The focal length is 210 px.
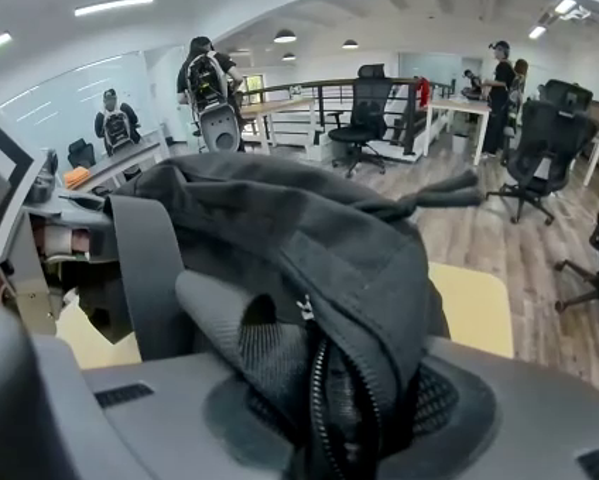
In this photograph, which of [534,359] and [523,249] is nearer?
[534,359]

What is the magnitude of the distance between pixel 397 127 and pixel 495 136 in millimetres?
1540

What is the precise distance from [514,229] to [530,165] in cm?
52.5

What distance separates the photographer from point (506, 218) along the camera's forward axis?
123.0cm

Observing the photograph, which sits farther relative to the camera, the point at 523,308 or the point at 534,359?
the point at 523,308

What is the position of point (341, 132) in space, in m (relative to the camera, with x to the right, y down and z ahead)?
(0.413, -1.186, 2.131)

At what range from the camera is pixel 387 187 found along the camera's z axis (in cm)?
191.1

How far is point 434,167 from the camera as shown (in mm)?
2136

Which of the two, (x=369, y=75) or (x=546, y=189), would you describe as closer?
(x=546, y=189)

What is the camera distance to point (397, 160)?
92.40 inches

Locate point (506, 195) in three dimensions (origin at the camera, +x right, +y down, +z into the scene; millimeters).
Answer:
(1832, -384, 1307)

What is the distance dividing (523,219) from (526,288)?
84.8 centimetres

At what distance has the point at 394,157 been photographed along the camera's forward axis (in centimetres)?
233.6

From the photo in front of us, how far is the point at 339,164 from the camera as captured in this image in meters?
2.523

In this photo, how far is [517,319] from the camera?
0.699m

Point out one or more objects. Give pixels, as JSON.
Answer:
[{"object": "backpack", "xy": [314, 229]}]

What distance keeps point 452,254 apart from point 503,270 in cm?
34.9

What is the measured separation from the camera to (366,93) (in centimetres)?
198.5
